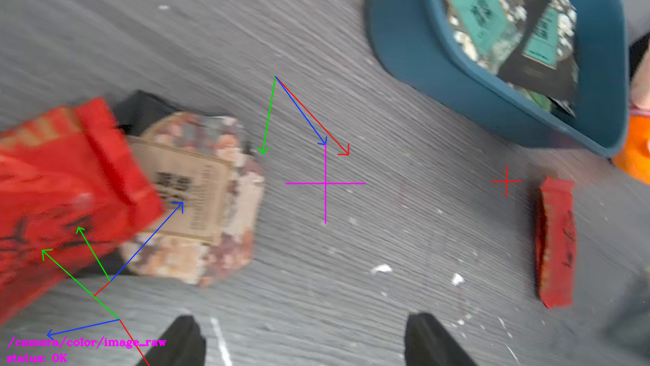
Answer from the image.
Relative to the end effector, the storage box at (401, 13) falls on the right.
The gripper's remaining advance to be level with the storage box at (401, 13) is 14.4 cm.
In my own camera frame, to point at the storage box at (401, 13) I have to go up.
